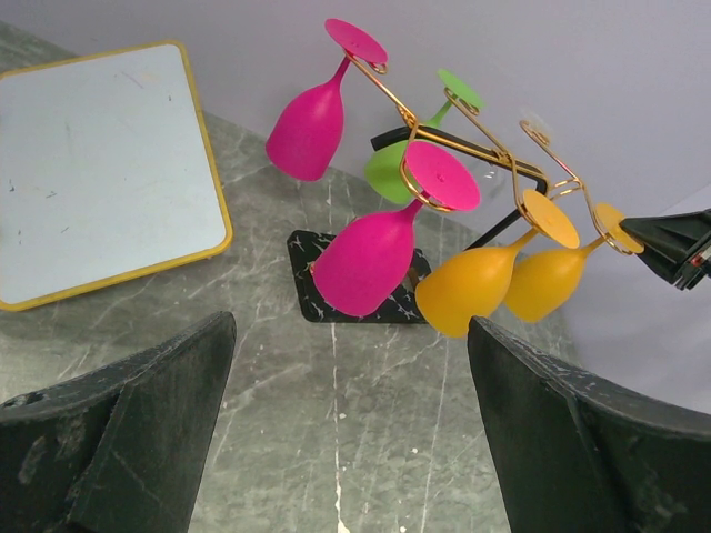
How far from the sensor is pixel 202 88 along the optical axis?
658 mm

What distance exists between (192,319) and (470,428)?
418 mm

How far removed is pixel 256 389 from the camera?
48.5 cm

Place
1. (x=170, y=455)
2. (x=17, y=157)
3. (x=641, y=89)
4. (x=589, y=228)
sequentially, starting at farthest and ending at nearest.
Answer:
(x=589, y=228), (x=641, y=89), (x=17, y=157), (x=170, y=455)

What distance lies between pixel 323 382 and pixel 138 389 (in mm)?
465

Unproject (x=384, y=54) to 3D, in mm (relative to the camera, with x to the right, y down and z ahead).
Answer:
(33, -232, 468)

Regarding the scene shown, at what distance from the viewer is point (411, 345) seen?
0.66 metres

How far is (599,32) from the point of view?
60.5cm

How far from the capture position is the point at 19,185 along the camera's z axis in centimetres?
41.8

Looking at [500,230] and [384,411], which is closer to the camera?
[384,411]

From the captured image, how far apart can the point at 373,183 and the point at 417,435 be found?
346mm

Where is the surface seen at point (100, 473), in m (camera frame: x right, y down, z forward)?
(-0.044, 0.036, 0.075)

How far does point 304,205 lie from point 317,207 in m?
0.02

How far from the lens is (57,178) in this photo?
42.3 centimetres

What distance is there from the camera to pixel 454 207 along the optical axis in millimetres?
335

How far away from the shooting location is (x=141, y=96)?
47.2 centimetres

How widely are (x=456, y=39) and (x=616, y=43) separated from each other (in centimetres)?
23.2

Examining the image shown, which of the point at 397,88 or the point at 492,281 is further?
the point at 397,88

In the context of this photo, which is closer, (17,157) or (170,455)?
(170,455)

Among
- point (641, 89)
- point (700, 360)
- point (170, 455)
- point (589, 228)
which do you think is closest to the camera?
point (170, 455)

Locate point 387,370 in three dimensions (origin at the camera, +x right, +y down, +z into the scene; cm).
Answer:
(4.6, 14.0, 60.4)

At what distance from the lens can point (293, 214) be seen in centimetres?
66.9

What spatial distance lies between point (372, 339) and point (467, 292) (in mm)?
200
